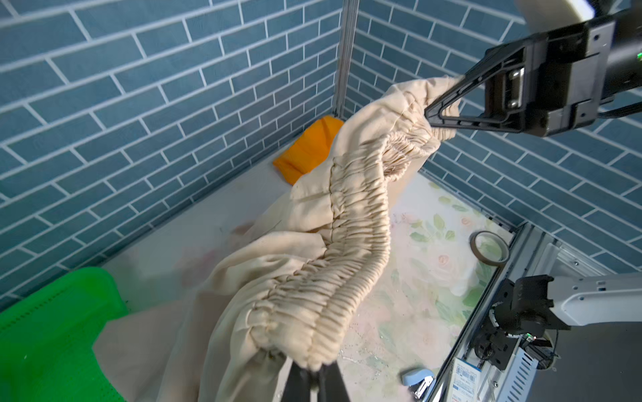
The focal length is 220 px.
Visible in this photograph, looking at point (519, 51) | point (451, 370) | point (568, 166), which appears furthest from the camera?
point (568, 166)

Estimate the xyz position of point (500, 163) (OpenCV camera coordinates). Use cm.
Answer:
(51.5, -14.0, 61.8)

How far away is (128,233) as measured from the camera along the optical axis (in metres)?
0.58

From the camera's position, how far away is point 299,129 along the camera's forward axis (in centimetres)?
85.6

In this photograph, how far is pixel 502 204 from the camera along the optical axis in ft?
2.21

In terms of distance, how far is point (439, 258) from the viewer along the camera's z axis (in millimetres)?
606

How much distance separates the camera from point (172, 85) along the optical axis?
46.9 centimetres

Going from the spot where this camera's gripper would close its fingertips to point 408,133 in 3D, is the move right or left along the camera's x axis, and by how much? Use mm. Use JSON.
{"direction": "right", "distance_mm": 91}

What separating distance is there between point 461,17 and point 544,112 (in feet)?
1.68

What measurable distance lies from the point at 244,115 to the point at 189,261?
40.1cm

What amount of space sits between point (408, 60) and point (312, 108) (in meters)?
0.34

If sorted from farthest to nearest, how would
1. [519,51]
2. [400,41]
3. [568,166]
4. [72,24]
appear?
1. [400,41]
2. [568,166]
3. [72,24]
4. [519,51]

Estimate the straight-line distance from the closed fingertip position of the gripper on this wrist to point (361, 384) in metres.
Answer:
0.46

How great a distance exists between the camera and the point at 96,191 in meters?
0.48

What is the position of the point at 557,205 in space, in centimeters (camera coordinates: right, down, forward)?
(63.4, -3.2, 58.4)

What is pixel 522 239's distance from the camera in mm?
630

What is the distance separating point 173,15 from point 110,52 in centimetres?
12.2

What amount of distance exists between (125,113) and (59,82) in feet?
0.30

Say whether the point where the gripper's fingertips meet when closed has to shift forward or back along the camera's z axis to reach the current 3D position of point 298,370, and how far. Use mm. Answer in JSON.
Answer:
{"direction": "back", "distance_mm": 20}

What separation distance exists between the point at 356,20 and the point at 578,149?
645 millimetres

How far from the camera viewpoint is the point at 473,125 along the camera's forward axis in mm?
217

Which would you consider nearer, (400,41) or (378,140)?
(378,140)

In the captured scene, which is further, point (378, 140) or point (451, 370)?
point (451, 370)

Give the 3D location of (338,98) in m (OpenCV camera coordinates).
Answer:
(0.098, -0.431, 0.873)

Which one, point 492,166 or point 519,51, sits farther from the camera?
point 492,166

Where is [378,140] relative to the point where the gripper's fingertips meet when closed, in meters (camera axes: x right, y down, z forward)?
(0.055, -0.110, 0.092)

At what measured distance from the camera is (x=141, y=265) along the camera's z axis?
21.95 inches
